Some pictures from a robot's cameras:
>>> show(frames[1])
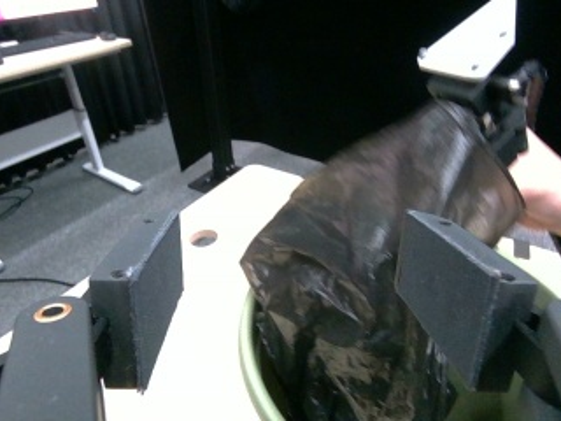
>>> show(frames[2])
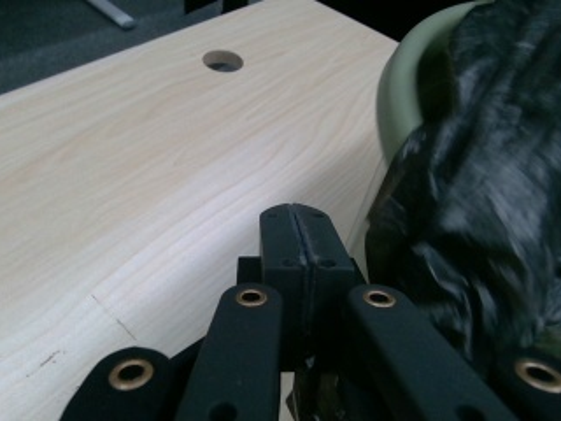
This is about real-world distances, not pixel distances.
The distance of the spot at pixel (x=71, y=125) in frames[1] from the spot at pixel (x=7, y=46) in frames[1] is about 0.46 meters.
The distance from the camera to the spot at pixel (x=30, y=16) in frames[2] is 1.59 meters.
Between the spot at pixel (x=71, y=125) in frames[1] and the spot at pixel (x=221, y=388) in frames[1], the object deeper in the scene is the spot at pixel (x=71, y=125) in frames[1].
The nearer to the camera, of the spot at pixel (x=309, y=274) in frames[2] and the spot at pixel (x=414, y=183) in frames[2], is the spot at pixel (x=309, y=274) in frames[2].
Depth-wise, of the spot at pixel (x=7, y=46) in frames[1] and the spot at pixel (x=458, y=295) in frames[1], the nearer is the spot at pixel (x=458, y=295) in frames[1].
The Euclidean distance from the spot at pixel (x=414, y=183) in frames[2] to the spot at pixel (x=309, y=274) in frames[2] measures 0.06 meters.
